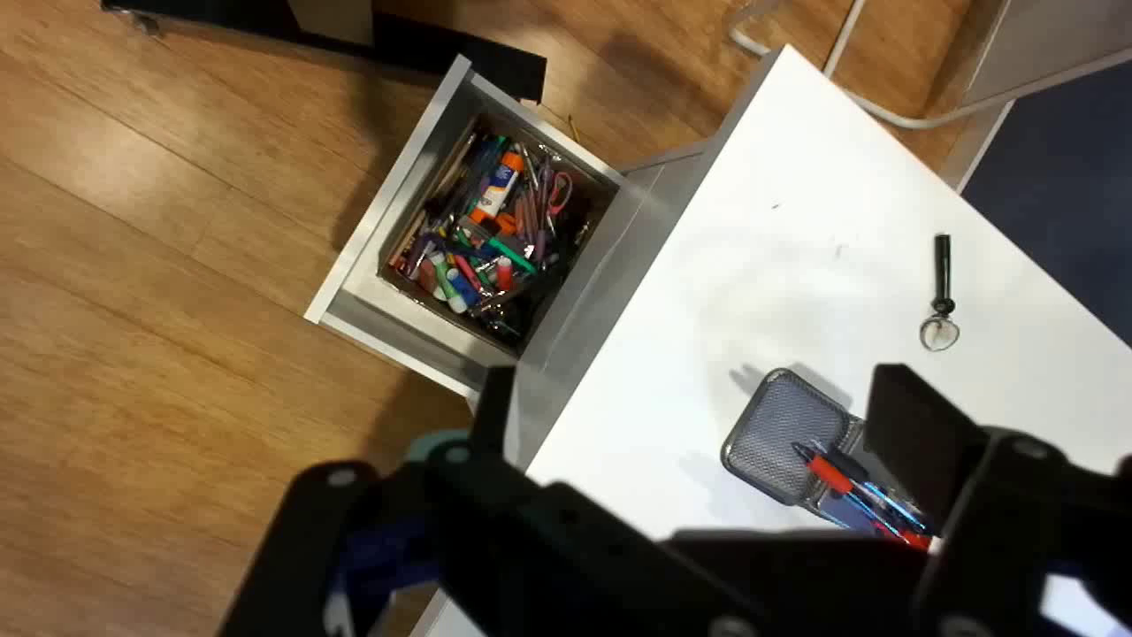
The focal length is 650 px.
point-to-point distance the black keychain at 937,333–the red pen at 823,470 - 8 in.
